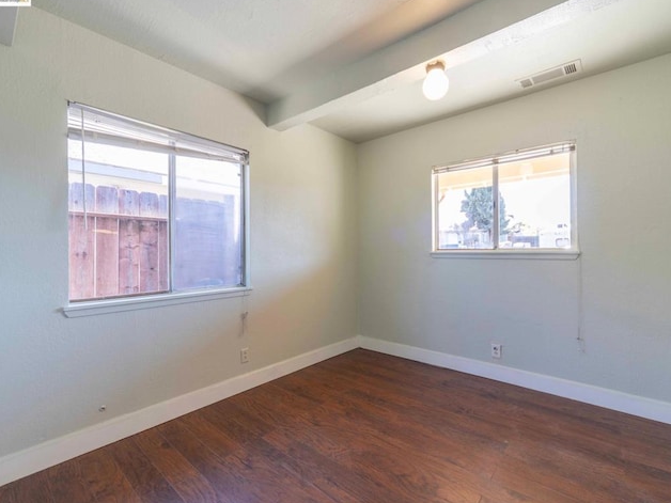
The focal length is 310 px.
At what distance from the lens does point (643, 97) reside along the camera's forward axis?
218 centimetres

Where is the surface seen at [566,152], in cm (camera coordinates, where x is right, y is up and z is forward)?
(188, 81, 253)

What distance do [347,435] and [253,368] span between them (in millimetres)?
1099

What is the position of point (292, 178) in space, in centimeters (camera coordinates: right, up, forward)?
(-43, 73, 313)

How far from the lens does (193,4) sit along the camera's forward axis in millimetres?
1692

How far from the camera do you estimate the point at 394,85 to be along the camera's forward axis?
2188 mm

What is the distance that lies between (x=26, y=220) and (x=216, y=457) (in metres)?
1.69

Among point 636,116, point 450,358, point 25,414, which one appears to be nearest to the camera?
point 25,414

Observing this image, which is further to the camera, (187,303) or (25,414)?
(187,303)

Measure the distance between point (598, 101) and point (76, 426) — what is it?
4156 millimetres

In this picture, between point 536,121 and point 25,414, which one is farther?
point 536,121

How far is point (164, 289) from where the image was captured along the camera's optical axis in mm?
2306

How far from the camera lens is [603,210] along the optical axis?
2347mm

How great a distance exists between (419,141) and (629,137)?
1.69m

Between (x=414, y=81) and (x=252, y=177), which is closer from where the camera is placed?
(x=414, y=81)

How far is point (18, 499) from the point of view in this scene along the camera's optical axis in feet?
4.98

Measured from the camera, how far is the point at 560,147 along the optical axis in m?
2.54

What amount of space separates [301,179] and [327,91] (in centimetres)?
100

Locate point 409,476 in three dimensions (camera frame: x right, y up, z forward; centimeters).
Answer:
(39, -119, 165)

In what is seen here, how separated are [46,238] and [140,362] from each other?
94 centimetres

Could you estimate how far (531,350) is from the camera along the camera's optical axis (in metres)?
2.67

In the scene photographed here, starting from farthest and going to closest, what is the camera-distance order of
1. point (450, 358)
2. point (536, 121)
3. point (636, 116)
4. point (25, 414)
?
point (450, 358) > point (536, 121) > point (636, 116) > point (25, 414)

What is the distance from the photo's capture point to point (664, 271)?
2.14m
